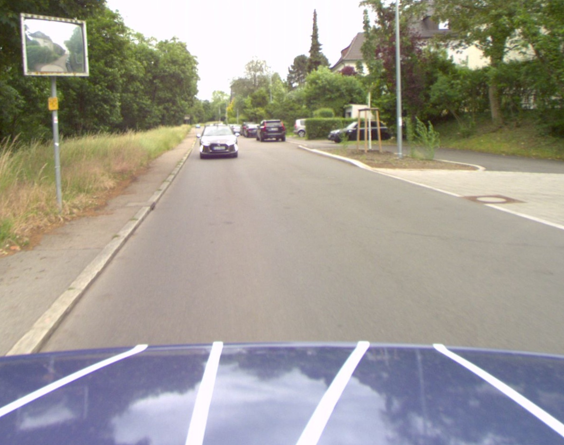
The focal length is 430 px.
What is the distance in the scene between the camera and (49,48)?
5.72 m

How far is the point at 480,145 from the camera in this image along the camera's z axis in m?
18.5

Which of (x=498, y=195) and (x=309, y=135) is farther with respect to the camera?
(x=309, y=135)

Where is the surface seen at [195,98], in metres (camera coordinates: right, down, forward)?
(-10.17, -13.98, 46.95)

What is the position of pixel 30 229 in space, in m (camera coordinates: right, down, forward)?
(-3.73, 0.14, 6.02)

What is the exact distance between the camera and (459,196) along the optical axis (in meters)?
9.63

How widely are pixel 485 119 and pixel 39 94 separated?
21.6 meters

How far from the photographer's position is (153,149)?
61.3 feet

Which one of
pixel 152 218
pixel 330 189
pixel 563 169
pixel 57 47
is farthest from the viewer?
pixel 563 169

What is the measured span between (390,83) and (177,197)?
1893 centimetres

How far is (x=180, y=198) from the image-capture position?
9610mm

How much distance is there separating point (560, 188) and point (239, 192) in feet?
21.9

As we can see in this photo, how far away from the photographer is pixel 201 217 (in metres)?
7.79

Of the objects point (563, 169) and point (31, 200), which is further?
point (563, 169)

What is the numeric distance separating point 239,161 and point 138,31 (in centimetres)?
6021

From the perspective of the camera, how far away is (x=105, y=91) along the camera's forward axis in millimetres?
26346

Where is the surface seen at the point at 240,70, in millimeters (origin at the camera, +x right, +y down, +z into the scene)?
(-7021, -24825, 67568)

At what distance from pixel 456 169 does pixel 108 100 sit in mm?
22523

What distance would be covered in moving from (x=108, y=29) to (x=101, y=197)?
21.3 metres

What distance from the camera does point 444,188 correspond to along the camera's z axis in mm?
10471

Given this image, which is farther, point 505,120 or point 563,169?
point 505,120

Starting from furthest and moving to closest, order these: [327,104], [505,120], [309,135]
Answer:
[327,104], [309,135], [505,120]

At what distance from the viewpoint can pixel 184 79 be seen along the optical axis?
144 feet
